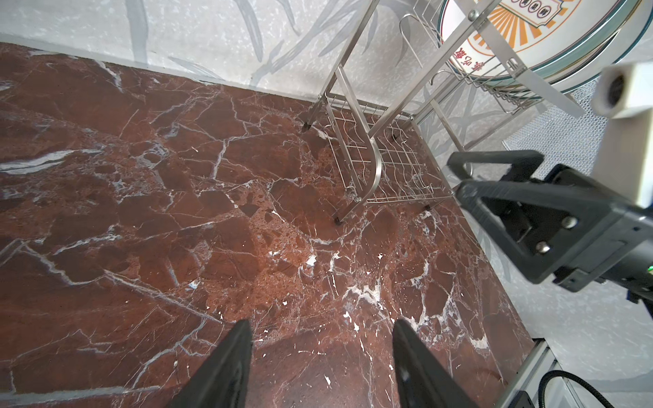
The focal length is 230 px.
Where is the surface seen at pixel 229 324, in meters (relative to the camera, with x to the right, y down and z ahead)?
(-0.122, 0.145, 0.292)

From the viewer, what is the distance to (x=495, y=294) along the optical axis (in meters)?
0.61

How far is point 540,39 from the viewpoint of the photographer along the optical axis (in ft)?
0.93

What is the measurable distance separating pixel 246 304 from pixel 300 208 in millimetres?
176

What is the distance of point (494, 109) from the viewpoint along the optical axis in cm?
68.5

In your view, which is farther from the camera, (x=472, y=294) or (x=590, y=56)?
(x=472, y=294)

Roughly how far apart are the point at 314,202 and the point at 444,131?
0.62 m

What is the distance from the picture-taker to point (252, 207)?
0.38 m

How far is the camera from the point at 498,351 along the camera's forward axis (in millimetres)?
513

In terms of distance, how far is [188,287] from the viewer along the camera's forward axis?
0.946ft

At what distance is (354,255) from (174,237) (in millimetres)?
294

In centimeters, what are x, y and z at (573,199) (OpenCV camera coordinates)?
(15.2, -0.2, 14.0)

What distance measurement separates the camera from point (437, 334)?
0.45 meters

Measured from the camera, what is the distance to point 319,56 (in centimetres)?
53.7

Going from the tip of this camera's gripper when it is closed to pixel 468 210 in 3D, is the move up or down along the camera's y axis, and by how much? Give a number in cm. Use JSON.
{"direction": "up", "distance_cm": 4.5}

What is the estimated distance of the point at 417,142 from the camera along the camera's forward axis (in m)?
0.78

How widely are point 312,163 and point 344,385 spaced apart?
1.204ft

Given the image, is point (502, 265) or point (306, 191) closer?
point (306, 191)

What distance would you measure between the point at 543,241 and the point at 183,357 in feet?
1.16

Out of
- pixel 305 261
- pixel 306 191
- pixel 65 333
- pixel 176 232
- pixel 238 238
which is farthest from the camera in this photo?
pixel 306 191

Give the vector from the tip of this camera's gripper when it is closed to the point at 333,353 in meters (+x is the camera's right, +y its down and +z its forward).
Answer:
(0.013, 0.158, 0.243)

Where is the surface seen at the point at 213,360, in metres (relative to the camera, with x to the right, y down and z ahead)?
(-0.035, 0.046, 0.072)

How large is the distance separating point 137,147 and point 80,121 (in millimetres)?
71

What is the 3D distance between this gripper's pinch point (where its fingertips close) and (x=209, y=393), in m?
0.04

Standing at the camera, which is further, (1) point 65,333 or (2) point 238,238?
(2) point 238,238

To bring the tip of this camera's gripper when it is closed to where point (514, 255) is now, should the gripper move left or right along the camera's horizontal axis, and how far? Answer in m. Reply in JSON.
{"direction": "right", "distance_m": 0.135}

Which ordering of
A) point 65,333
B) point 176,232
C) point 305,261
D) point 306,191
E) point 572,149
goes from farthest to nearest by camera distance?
1. point 572,149
2. point 306,191
3. point 305,261
4. point 176,232
5. point 65,333
